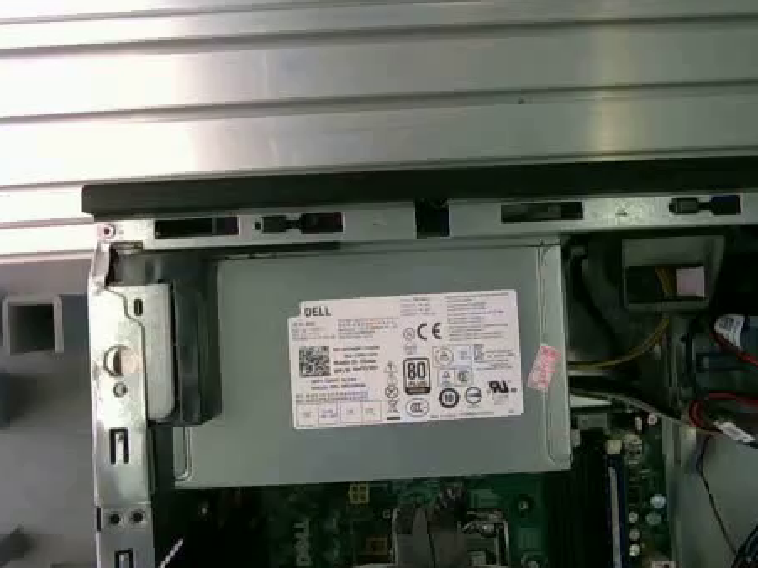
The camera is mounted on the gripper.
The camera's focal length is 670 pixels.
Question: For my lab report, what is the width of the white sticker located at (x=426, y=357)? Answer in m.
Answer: Around 0.042 m, I'd say.

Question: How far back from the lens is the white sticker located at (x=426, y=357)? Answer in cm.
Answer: About 22.3 cm from the camera.

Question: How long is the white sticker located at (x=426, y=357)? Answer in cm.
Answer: Maybe 7.6 cm.

